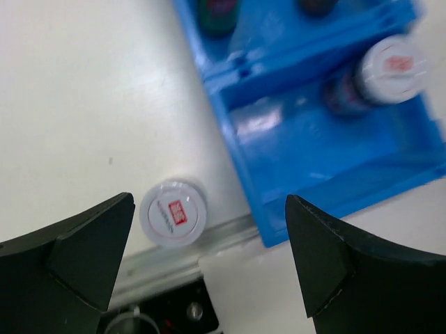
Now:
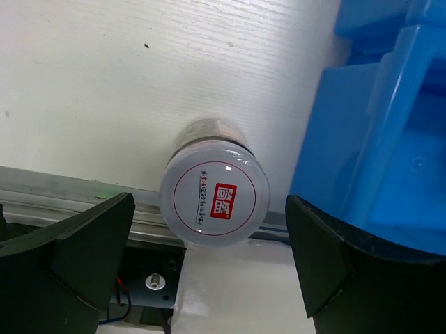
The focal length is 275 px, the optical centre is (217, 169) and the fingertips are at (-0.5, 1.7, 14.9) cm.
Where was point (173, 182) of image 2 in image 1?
[145, 215]
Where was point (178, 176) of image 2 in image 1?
[146, 210]
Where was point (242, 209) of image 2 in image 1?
[190, 212]
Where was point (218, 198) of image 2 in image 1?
[174, 212]
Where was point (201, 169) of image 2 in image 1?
[156, 200]
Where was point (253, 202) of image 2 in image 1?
[194, 205]
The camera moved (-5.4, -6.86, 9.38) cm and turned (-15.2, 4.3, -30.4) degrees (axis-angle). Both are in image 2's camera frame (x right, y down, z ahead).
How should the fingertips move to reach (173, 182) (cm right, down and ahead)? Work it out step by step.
Match in image 1: (145, 215)
Lens distortion: small
Without the rotation = (145, 215) rotated by (15.2, -4.3, 30.4) degrees = (128, 95)
Disparity in y = 95 - 182 = -87 px
Pixels from centre = 95 - 169 = -74 px
Depth = (focal length · move down - pixels from centre · move ahead) / disparity = (275 · (-6.86) - (-74) · 9.38) / (-87) = (-1886.5 - (-694.12)) / (-87) = -1192.38 / (-87) = 13.7 cm
Right of the camera = (x - centre x) · depth / focal length = (173 - 217) · 13.7 / 275 = -2.2 cm
Down from the camera = (y - centre y) · depth / focal length = (182 - 169) · 13.7 / 275 = 0.6 cm
Offset = (right, down, depth) - fingertips = (-2.2, 0.6, 13.7) - (-0.5, 1.7, 14.9) = (-1.7, -1.1, -1.2) cm
Is that point where the fingertips would close? maybe
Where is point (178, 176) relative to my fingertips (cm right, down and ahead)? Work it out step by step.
Match in image 1: (146, 210)
Lens distortion: small
Without the rotation = (146, 210) rotated by (15.2, -4.3, 30.4) degrees = (131, 91)
Disparity in y = 91 - 176 = -85 px
Pixels from centre = 91 - 169 = -78 px
Depth = (focal length · move down - pixels from centre · move ahead) / disparity = (275 · (-6.86) - (-78) · 9.38) / (-85) = (-1886.5 - (-731.64)) / (-85) = -1154.86 / (-85) = 13.6 cm
Right of the camera = (x - centre x) · depth / focal length = (178 - 217) · 13.6 / 275 = -1.9 cm
Down from the camera = (y - centre y) · depth / focal length = (176 - 169) · 13.6 / 275 = 0.3 cm
Offset = (right, down, depth) - fingertips = (-1.9, 0.3, 13.6) - (-0.5, 1.7, 14.9) = (-1.4, -1.4, -1.3) cm
Is that point where the fingertips would close? no
